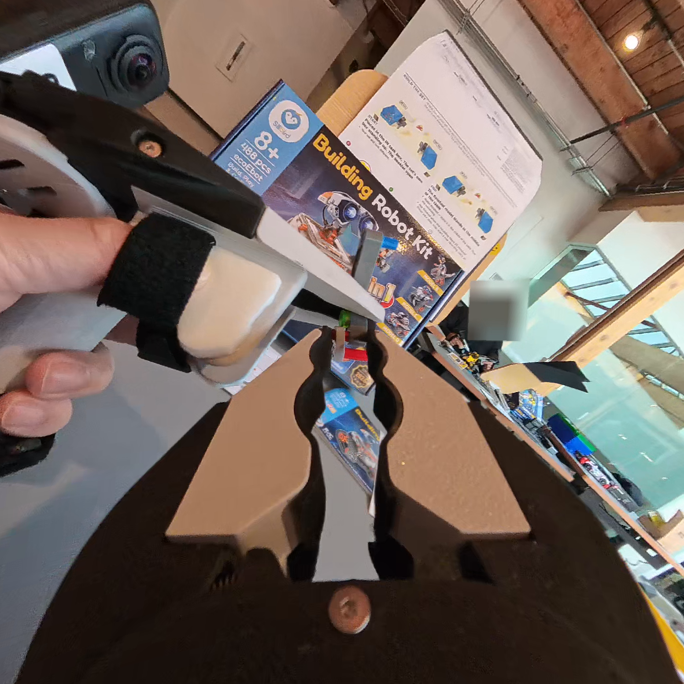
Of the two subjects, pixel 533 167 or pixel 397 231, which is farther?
pixel 533 167

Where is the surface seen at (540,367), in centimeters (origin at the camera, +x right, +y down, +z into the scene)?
(103.0, 13.8, 177.7)

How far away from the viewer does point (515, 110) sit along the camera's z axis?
157.20 inches

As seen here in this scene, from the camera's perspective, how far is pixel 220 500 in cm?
6.9

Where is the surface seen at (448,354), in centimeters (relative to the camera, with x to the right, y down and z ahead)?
(63.1, 7.8, 204.9)

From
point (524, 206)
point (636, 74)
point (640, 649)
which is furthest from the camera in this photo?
point (636, 74)

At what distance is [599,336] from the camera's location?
2.83m

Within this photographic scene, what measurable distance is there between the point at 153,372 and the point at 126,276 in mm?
183

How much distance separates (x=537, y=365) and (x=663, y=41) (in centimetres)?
319.6

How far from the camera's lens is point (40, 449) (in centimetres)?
12.3

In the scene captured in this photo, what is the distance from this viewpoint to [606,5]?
308.3 centimetres

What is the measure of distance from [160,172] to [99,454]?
156 millimetres

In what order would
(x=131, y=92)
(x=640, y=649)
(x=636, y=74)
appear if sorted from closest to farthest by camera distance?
(x=640, y=649) < (x=131, y=92) < (x=636, y=74)

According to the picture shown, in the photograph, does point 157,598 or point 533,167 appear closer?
point 157,598

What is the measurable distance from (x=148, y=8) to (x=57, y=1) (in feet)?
0.11

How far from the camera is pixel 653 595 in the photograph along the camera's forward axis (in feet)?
12.41

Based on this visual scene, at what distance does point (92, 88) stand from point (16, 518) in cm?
18.3

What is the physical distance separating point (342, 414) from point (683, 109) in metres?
4.63

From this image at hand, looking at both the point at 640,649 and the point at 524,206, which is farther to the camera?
the point at 524,206

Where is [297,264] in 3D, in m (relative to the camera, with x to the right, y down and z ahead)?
(-0.016, -0.028, 0.133)

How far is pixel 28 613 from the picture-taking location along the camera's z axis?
5.13 inches

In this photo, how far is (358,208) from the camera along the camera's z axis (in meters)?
0.45

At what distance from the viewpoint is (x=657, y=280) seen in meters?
2.74
